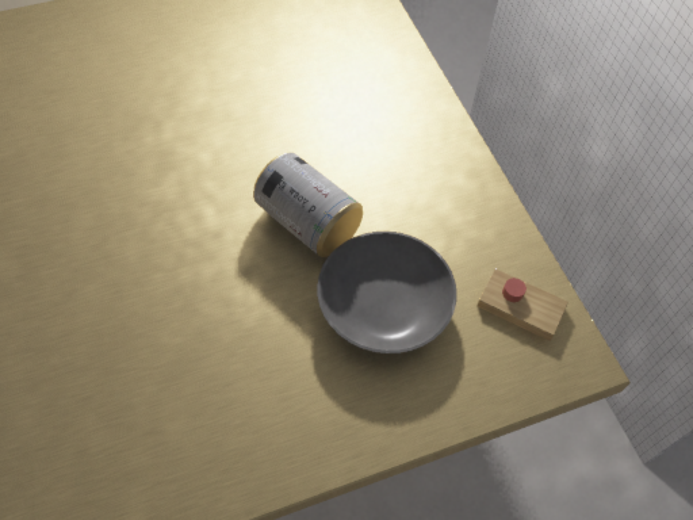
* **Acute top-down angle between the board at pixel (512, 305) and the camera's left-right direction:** 29°
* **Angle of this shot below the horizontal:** 58°
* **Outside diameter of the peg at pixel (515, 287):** 23 mm
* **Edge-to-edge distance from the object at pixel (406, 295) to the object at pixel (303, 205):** 8 mm
